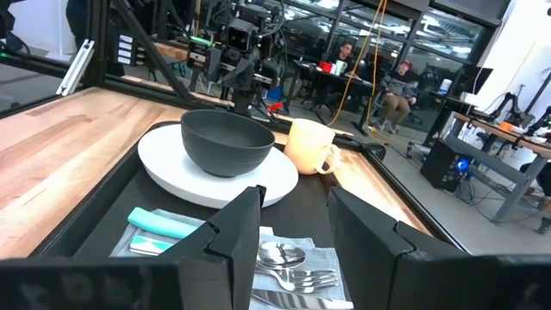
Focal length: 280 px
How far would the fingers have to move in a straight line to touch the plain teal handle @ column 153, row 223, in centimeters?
approx. 23.9 cm
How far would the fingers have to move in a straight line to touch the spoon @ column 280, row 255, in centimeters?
approx. 23.1 cm
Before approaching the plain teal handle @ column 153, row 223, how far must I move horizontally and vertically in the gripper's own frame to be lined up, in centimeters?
left 13.8 cm; down 11.6 cm
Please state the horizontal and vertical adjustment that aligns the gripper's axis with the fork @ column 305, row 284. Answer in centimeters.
right 2.3 cm; down 17.7 cm
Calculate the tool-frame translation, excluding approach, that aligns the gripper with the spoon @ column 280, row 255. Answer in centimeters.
left 0.4 cm; down 16.3 cm
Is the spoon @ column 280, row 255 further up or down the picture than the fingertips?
down
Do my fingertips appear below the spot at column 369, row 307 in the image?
no
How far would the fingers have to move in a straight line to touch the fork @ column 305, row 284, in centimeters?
approx. 22.3 cm
